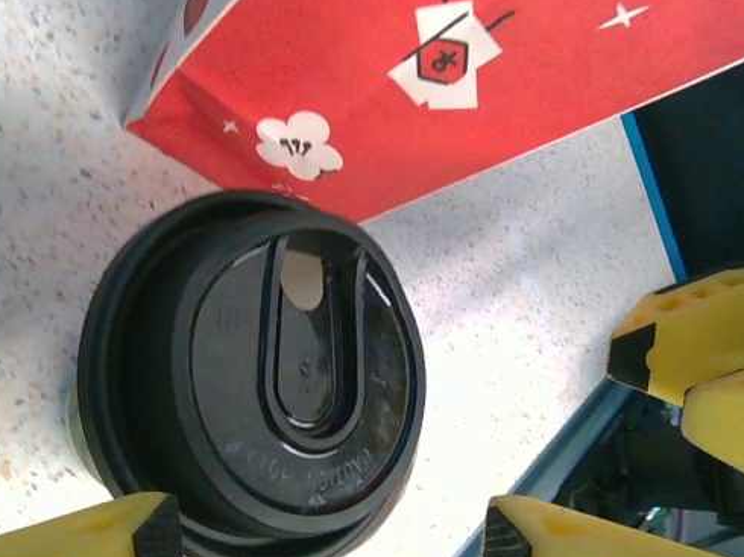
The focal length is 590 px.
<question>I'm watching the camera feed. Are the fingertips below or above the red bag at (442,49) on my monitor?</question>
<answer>The fingertips appear below the red bag at (442,49) in the camera image.</answer>
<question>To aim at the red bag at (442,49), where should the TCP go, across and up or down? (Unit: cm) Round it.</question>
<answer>Jog 3 cm right and 6 cm up.</answer>
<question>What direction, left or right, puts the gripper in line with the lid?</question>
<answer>I'd say left.</answer>
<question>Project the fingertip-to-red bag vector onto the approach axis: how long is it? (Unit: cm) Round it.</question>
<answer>13 cm or so.</answer>
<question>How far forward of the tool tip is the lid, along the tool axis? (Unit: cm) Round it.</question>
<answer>Something like 4 cm.</answer>
